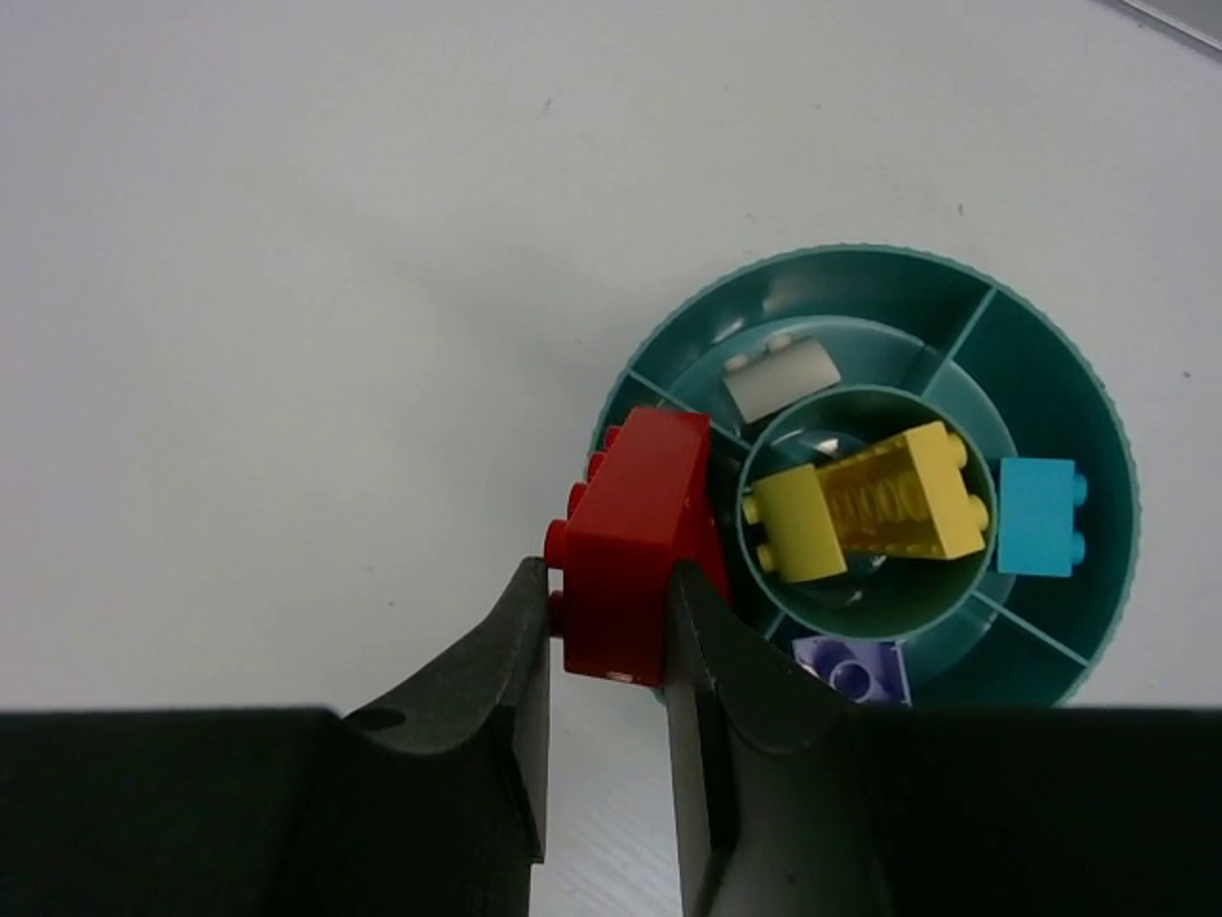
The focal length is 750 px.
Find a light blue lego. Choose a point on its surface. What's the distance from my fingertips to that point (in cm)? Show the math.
Where the fingertips would meet: pixel (610, 577), depth ≈ 14.9 cm
Light blue lego: pixel (1041, 491), depth ≈ 20.1 cm
Forward = object depth − fingertip depth = 20.1 − 14.9 = 5.2 cm
Right of the fingertips ≈ 11.5 cm
Down from the fingertips ≈ -1.5 cm
Straight-line distance = √(forward² + right² + down²) = √(5.2² + 11.5² + (-1.5)²) = 12.7 cm
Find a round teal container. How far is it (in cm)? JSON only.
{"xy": [898, 358], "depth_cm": 25.9}
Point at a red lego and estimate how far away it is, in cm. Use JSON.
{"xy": [638, 516], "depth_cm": 13.9}
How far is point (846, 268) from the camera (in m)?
0.225
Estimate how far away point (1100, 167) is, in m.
0.290
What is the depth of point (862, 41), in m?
0.305
